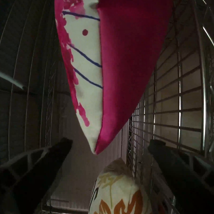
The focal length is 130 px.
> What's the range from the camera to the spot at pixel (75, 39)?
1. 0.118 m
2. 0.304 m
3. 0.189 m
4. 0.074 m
1.
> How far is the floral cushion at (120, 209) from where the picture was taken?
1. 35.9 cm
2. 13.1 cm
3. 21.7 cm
2.
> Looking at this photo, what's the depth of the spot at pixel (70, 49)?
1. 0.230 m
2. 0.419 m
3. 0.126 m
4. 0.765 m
3.
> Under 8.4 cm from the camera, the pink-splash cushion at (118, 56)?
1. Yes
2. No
2.
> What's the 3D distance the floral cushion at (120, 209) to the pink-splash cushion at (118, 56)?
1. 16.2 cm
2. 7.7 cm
1.
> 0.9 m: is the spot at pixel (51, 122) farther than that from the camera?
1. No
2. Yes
1.
